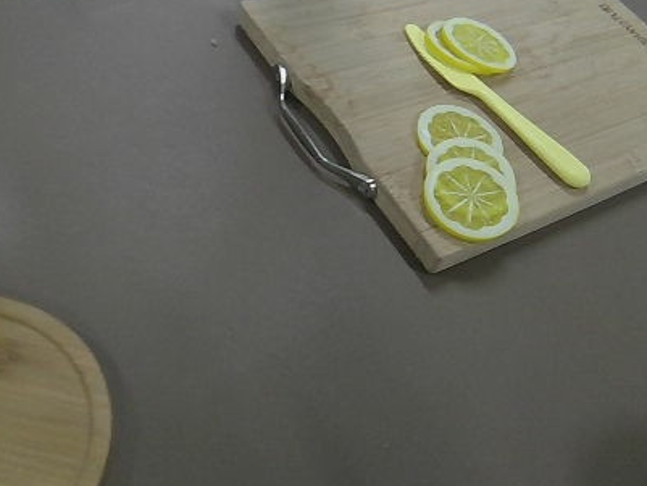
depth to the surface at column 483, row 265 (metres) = 0.444
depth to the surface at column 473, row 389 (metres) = 0.390
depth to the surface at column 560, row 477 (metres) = 0.371
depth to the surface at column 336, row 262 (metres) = 0.421
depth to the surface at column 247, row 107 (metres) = 0.480
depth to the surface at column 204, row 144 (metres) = 0.452
